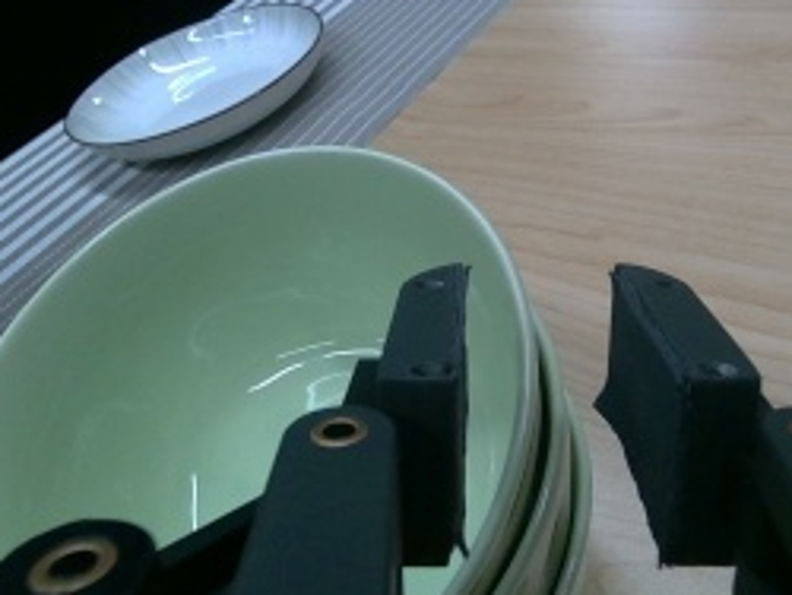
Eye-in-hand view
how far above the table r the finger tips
0.113 metres

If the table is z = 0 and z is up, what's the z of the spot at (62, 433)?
0.081 metres

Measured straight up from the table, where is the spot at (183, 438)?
0.067 metres

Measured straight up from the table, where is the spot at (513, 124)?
0.000 metres

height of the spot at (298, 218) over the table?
0.108 metres

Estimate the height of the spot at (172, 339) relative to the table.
0.090 metres

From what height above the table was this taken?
0.197 metres

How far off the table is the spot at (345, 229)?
0.104 metres

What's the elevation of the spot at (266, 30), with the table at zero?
0.019 metres

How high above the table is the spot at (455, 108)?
0.000 metres

